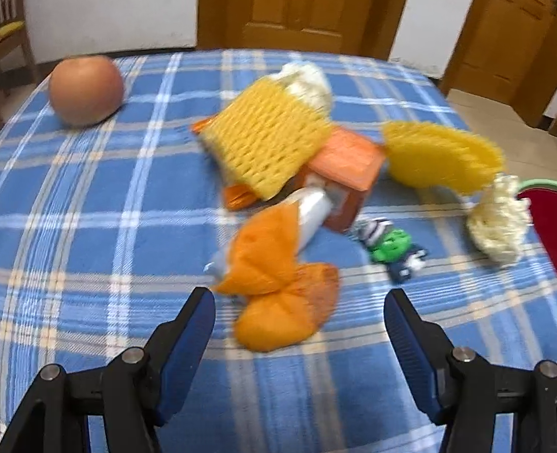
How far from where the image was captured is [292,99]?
17.6cm

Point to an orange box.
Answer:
(348, 171)

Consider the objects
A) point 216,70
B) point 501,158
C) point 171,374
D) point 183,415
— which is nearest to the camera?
point 171,374

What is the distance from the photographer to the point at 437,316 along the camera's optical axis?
0.166 m

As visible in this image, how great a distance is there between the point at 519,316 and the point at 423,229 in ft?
0.328

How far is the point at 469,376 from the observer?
2.41 inches

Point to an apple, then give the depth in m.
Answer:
(86, 90), 0.210 m

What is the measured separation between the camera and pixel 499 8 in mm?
1163

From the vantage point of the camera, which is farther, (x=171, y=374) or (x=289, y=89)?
(x=289, y=89)

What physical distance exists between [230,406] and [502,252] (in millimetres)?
187

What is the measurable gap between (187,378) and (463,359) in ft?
0.258

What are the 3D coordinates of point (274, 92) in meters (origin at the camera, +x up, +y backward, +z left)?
(0.083, -0.182, 0.003)

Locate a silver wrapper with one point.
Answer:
(312, 206)

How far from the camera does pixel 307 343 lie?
6.06 inches

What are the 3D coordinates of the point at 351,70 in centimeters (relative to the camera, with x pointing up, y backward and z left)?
(19.4, -34.6, -8.8)

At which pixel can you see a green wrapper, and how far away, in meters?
[391,247], 0.176 meters

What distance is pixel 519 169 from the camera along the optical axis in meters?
1.247

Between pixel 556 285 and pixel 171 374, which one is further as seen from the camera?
pixel 556 285

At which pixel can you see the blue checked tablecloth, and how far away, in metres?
(53, 232), 0.176 metres

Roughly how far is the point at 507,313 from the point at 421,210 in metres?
0.102

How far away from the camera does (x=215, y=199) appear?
20.5cm

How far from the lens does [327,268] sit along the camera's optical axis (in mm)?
157
